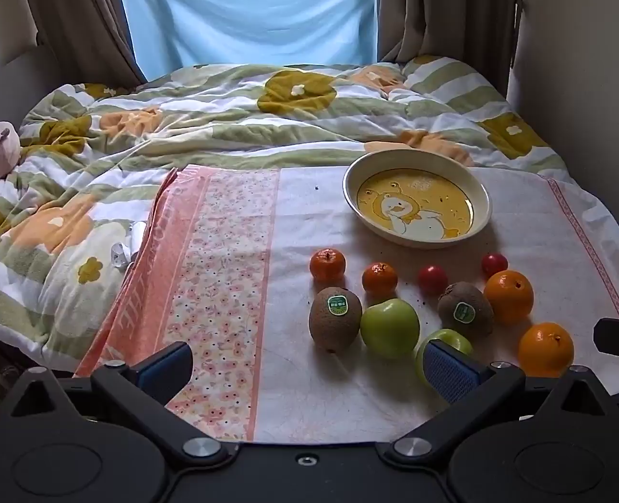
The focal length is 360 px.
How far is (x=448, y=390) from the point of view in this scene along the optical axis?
117 millimetres

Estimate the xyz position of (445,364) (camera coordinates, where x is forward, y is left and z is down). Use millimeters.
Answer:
(122, -51, 42)

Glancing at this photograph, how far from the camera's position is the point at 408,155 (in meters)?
0.52

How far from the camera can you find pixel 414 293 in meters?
0.38

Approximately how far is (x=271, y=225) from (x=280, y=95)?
0.79m

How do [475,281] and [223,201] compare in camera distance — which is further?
[223,201]

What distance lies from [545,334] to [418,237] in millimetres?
197

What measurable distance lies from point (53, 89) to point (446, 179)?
1641 mm

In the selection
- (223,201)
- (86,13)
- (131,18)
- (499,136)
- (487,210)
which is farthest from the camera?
(131,18)

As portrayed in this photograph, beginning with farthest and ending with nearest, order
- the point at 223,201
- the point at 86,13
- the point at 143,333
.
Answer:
1. the point at 86,13
2. the point at 223,201
3. the point at 143,333

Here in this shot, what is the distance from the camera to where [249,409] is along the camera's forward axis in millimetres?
298

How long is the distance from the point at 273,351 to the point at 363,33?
1582 mm

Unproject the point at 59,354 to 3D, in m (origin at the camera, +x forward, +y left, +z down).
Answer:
(0.597, 0.528, 0.213)

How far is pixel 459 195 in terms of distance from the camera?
0.48 meters

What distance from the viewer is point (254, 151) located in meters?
0.93

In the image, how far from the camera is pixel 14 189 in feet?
2.56

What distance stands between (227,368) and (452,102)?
1.15 metres

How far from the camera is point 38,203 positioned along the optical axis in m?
0.79

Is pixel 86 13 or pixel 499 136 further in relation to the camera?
pixel 86 13

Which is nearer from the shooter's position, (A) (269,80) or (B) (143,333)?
(B) (143,333)

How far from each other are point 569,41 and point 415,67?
0.64 meters

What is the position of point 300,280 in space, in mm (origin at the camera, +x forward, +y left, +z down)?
(397, 10, 32)

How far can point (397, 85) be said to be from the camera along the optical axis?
1.21m
